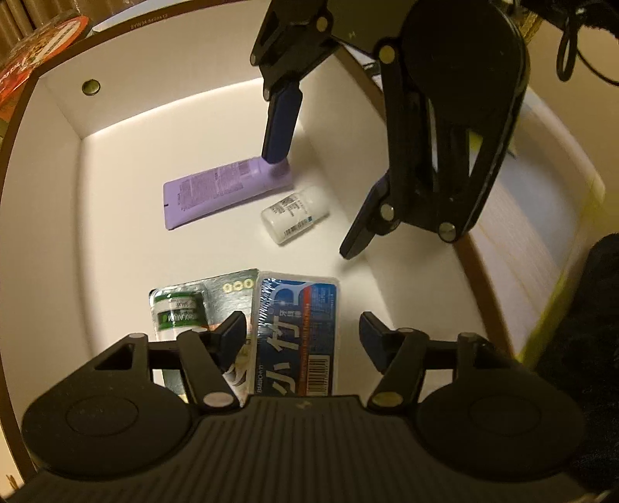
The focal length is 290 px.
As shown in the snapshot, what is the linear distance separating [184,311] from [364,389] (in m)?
0.140

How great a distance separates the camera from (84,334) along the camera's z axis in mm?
175

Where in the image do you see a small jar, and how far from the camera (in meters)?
[181, 309], 0.176 meters

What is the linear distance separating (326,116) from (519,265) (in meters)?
0.242

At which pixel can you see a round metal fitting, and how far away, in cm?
[90, 87], 18.9 cm

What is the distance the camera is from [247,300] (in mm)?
203

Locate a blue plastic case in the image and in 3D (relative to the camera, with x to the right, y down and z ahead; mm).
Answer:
(298,329), at (-3, 50, 171)

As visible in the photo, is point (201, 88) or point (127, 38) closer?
point (127, 38)

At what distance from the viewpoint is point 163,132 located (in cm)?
24.6

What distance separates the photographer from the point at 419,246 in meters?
0.144

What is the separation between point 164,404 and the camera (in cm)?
5.4

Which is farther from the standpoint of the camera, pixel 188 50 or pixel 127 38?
pixel 188 50

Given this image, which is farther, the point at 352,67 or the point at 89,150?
the point at 89,150

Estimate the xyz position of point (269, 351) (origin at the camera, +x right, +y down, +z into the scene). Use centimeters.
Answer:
(-2.0, 6.3, 16.5)

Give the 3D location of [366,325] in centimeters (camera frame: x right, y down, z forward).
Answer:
(2.7, 3.4, 11.9)

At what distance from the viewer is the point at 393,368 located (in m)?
0.073

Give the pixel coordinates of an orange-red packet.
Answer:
(39, 50)

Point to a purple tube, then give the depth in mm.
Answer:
(217, 190), 214 mm

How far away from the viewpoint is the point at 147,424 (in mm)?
46

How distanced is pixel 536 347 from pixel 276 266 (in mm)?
278

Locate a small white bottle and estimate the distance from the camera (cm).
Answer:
[293,215], 20.6 cm

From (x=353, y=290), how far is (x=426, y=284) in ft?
0.243

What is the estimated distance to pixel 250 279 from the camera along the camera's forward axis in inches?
8.22
